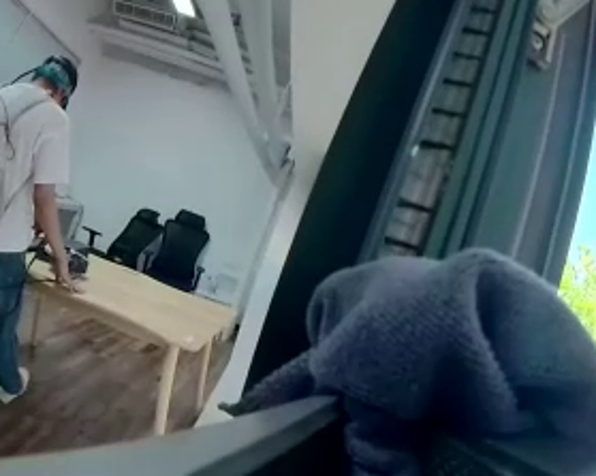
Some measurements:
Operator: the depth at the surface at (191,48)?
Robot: around 338.1 centimeters
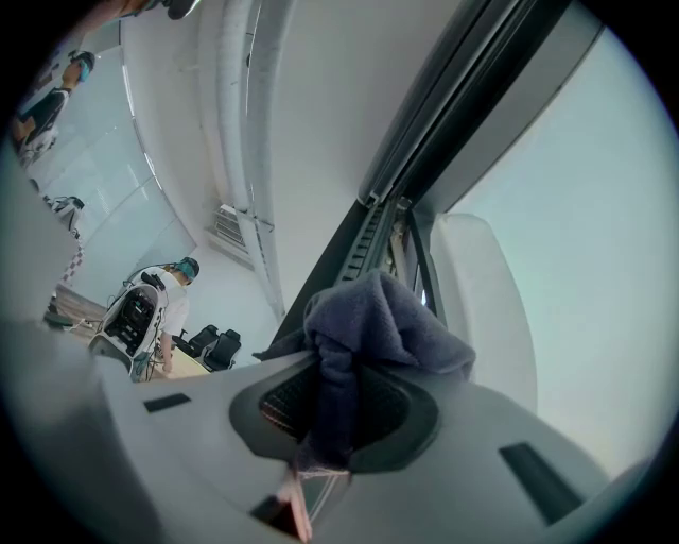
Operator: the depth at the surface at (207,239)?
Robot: around 354.1 centimeters
